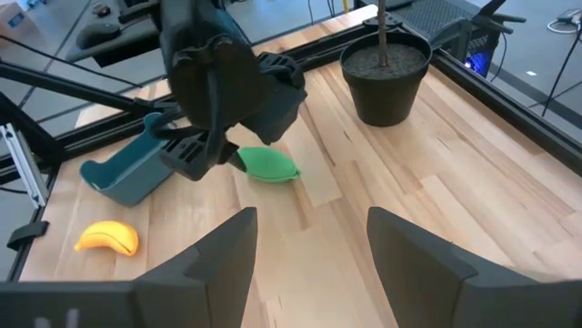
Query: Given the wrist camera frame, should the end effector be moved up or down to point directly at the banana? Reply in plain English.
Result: In the wrist camera frame, the gripper points at the banana by going down.
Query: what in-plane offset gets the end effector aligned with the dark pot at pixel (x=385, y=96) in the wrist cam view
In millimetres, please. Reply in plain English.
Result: To face the dark pot head-on, the hand should translate 117 millimeters right and 5 millimeters up.
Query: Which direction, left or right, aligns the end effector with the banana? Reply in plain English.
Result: To grasp the banana, the jaws have to slide left.
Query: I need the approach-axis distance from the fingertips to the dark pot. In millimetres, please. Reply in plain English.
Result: Projected onto the approach axis, the distance from the fingertips to the dark pot comes to 303 millimeters.
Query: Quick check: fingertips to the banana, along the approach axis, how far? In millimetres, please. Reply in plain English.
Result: Only counting the approach direction, the banana is forward of the fingertip plane by 241 millimeters.
